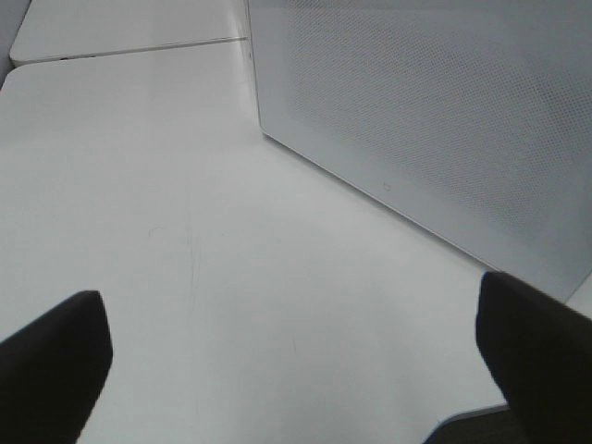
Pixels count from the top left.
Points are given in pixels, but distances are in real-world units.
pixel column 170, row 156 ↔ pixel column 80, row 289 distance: 182 millimetres
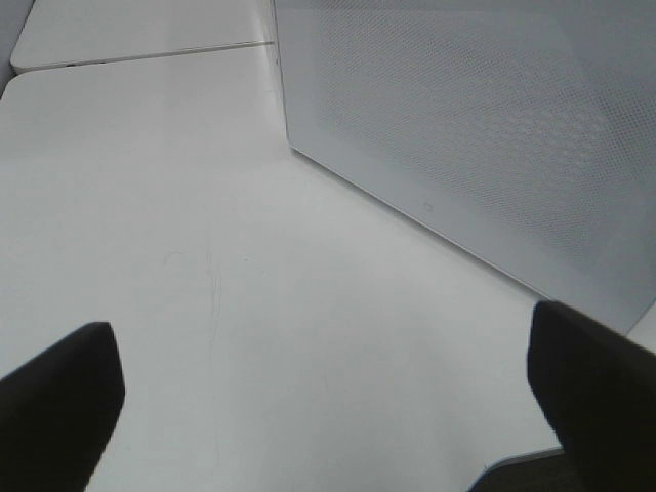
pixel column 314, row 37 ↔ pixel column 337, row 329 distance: 238 millimetres
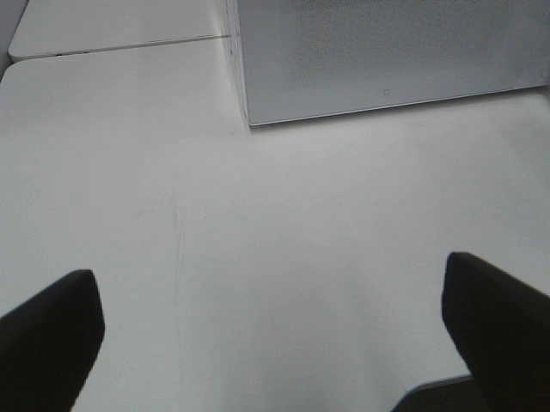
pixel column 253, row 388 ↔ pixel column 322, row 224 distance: 173 millimetres
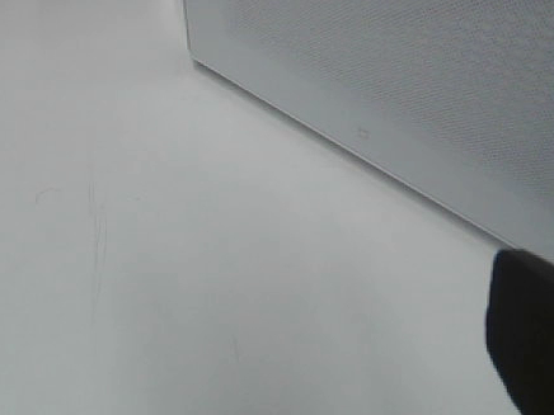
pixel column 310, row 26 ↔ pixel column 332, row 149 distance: 111 millimetres
